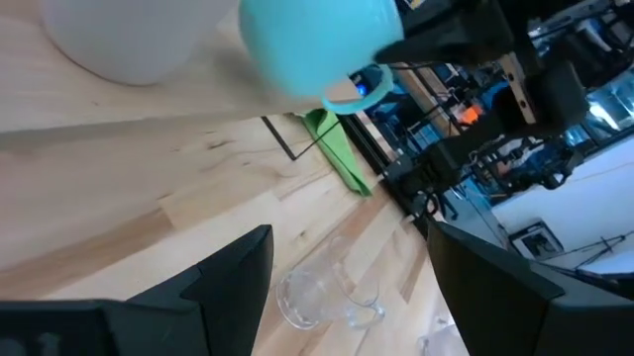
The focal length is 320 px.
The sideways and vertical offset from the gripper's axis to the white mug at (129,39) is 3.7 in to the left and 2.6 in up.
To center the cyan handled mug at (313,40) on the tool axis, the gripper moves 0.6 in to the left and 2.8 in up.
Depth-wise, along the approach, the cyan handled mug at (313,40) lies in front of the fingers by 4.9 in.
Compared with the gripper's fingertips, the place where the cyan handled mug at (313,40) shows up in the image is higher.
